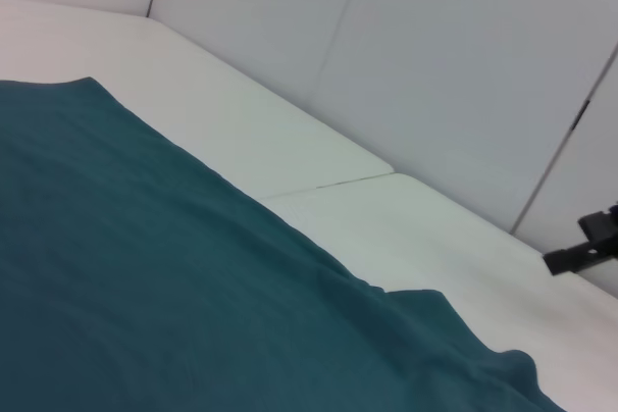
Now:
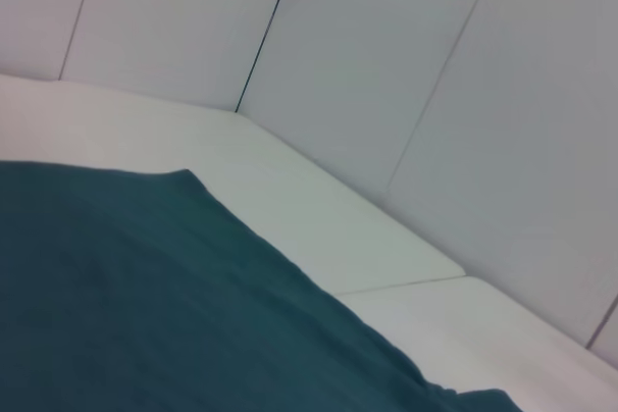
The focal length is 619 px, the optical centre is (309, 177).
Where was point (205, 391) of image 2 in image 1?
[115, 304]
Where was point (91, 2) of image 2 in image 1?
out of view
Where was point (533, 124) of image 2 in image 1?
[456, 13]
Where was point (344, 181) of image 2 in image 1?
[268, 85]
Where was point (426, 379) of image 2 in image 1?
[352, 275]
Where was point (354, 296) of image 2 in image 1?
[279, 199]
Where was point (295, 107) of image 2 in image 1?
[211, 8]
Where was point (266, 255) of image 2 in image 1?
[183, 163]
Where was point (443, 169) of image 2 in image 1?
[367, 66]
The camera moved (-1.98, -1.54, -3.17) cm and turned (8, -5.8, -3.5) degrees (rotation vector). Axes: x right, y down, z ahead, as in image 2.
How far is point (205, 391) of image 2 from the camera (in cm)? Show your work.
Same point in image 1: (115, 304)
Lens distortion: small
With the camera's turn undone = (115, 304) rotated by (-8, 5.8, 3.5) degrees = (166, 382)
Disparity in x = 166 - 205 = -39 px
Pixels from centre = 166 - 309 = -143 px
Depth = (focal length * move right - pixels from centre * move ahead) / disparity = (619 * (-1.98) - (-143) * (-3.17)) / (-39) = (-1225.62 - 453.31) / (-39) = -1678.93 / (-39) = 43.0 cm
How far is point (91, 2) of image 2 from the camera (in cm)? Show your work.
Same point in image 1: out of view, so can't triangulate
Estimated depth: about 93.4 cm
